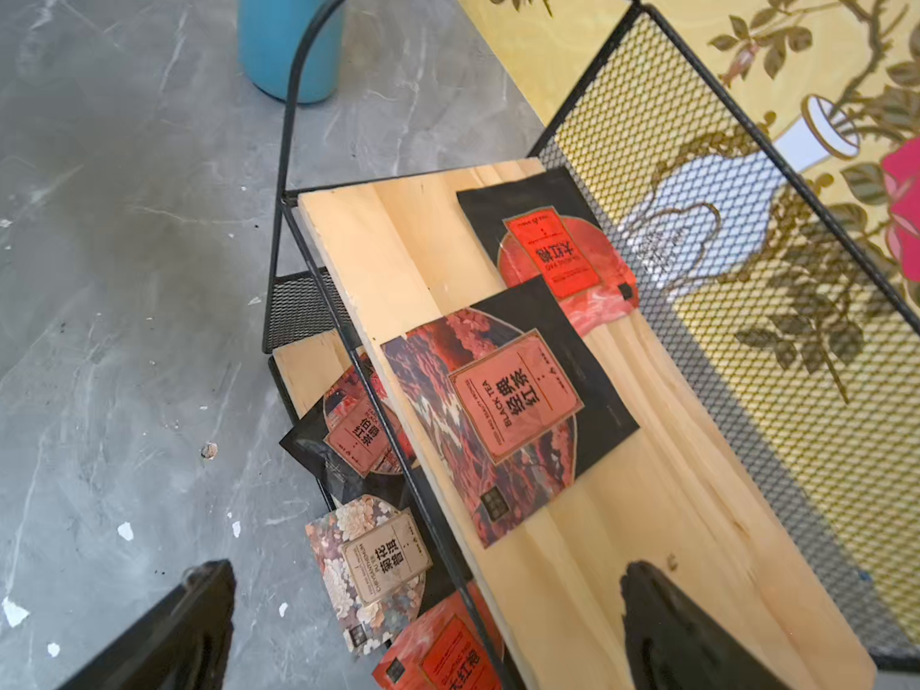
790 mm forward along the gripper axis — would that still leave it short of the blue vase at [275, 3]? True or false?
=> false
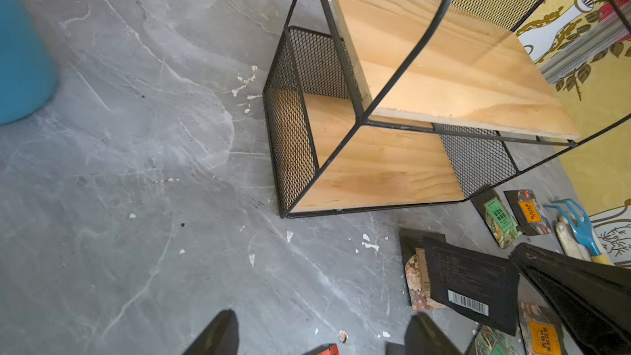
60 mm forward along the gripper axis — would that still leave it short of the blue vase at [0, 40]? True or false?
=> true
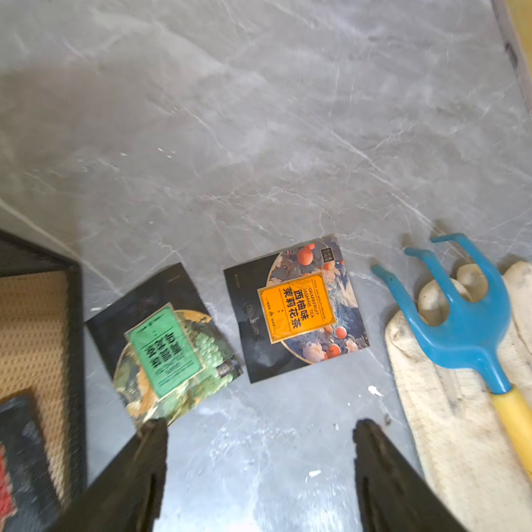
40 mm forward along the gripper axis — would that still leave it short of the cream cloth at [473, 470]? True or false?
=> true
